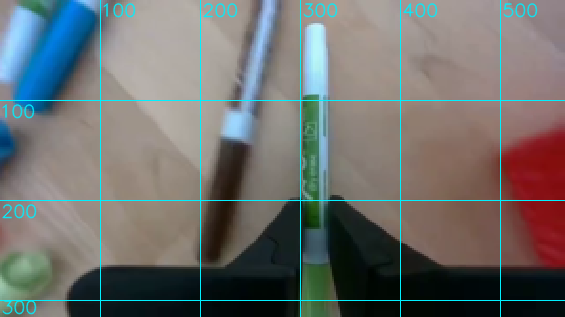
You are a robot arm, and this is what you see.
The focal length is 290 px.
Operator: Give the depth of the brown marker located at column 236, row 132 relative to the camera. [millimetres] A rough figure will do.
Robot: About 111 mm.
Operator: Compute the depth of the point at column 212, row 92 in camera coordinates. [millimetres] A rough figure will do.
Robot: About 118 mm.
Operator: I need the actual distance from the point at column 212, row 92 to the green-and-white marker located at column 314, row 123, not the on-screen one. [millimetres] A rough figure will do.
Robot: About 44 mm.
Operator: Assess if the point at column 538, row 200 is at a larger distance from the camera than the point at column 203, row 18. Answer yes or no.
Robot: No.
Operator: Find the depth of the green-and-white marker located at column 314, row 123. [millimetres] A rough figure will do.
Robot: About 108 mm.
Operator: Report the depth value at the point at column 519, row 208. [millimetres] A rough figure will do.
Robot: About 110 mm.
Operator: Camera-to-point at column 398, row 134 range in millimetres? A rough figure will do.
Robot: About 114 mm.
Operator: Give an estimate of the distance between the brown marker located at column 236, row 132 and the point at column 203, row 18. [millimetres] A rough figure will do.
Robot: About 53 mm.
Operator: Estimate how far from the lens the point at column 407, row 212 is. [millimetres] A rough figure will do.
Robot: About 111 mm.
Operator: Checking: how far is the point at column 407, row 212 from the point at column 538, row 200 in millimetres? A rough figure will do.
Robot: About 44 mm.
